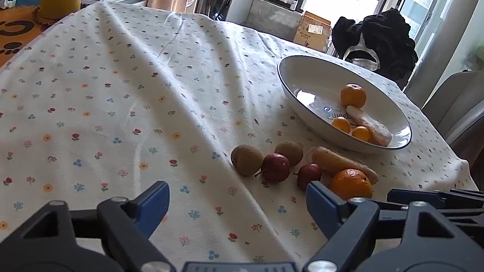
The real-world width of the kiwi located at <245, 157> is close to 1.1 in.
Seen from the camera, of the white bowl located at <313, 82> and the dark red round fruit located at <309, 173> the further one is the white bowl.
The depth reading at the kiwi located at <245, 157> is 9.4 in.
